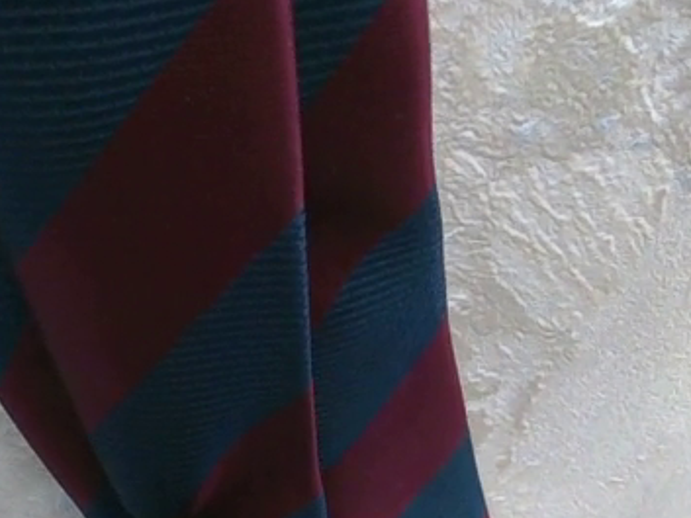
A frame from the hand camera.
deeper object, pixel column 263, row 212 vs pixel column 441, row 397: pixel column 441, row 397
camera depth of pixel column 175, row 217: 9 cm
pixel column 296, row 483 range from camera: 12 cm
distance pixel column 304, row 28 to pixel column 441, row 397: 6 cm
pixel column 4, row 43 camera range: 8 cm
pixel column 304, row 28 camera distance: 9 cm
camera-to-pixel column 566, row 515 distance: 18 cm
